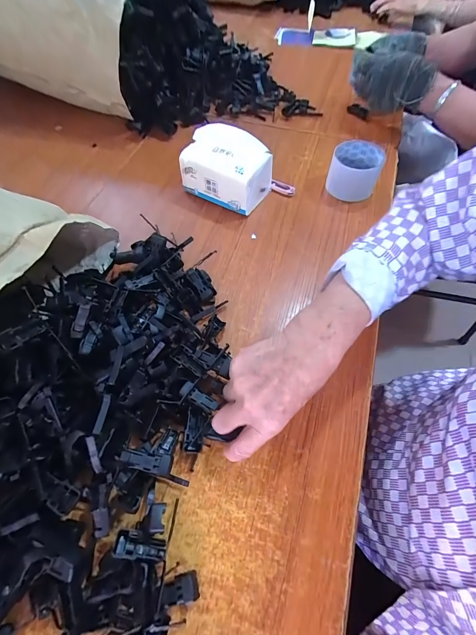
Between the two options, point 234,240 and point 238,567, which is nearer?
point 238,567

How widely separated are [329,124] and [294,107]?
84 mm

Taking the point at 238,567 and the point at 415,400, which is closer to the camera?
the point at 238,567

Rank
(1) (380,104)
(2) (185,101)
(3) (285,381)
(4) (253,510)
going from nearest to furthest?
(3) (285,381)
(4) (253,510)
(1) (380,104)
(2) (185,101)

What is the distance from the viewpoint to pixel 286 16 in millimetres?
1062

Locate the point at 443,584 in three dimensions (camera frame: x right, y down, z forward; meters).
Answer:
(0.166, 0.216, 0.244)

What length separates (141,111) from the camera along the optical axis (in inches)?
23.15

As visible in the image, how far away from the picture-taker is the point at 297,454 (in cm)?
32.9

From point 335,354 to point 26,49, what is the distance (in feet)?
2.432

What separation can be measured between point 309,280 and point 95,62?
529mm

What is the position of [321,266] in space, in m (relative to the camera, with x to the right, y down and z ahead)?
(0.129, -0.078, 0.467)

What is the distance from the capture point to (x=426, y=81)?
0.527 m

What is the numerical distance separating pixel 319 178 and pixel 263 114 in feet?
0.777

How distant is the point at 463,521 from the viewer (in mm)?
239

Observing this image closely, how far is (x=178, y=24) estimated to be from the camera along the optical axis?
614 mm

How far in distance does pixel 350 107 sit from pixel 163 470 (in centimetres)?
78.8

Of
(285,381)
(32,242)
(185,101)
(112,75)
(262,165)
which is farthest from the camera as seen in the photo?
(185,101)

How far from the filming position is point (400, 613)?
290 millimetres

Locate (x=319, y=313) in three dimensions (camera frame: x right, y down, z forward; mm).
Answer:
(73, -3, 272)

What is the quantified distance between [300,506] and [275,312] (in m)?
0.228

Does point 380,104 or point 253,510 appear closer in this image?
point 253,510

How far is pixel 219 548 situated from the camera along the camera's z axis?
0.287 metres

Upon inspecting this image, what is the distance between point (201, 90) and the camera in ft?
2.164
